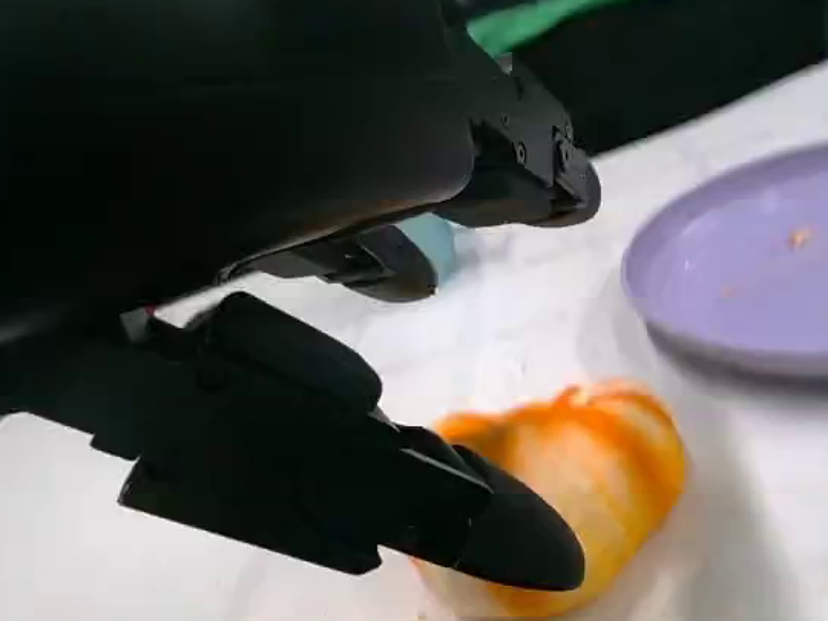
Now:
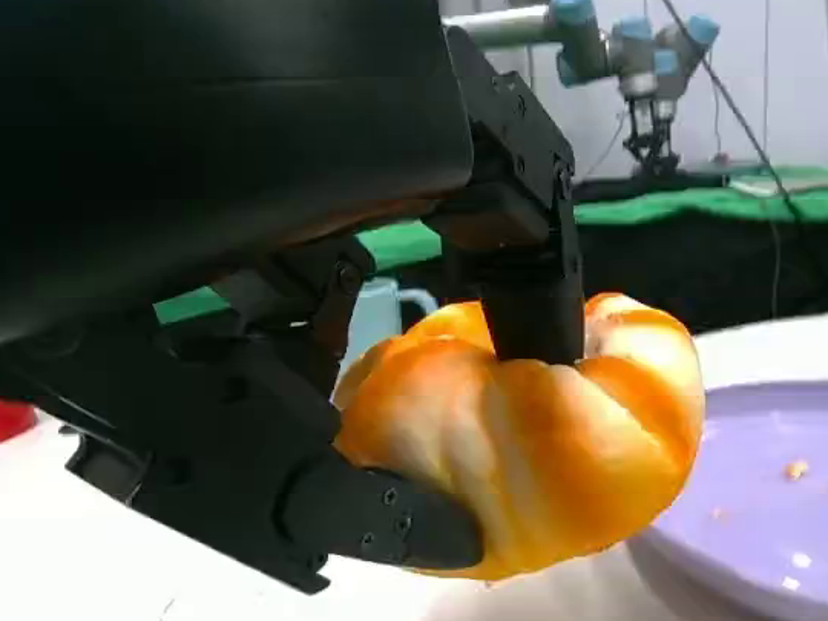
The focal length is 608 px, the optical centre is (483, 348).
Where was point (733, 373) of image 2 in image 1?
[760, 143]
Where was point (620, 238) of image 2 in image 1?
[645, 8]
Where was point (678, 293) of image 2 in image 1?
[718, 54]
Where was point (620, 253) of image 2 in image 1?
[647, 26]
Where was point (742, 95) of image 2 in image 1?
out of view
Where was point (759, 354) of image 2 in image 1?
[790, 115]
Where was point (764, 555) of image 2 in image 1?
[757, 323]
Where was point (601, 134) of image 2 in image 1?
out of view
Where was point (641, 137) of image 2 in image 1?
out of view
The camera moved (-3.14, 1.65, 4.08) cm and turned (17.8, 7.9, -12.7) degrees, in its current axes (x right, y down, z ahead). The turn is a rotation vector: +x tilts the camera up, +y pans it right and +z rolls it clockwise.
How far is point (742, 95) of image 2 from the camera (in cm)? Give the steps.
Same point in image 1: out of view, so can't triangulate
Depth by eye ≈ 192.4 cm
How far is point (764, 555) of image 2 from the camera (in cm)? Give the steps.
Same point in image 1: (757, 323)
Lens distortion: small
Without the rotation = (757, 323) rotated by (-17.8, -7.9, 12.7) degrees = (650, 564)
Shift in x = 650 - 764 = -114 px
Pixels from centre = 650 - 483 = 167 px
Depth = (focal length · move right - pixels from centre · move ahead) / shift = (608 · (-3.14) - 167 · 4.08) / (-114) = (-1909.12 - 681.36) / (-114) = -2590.48 / (-114) = 22.7 cm
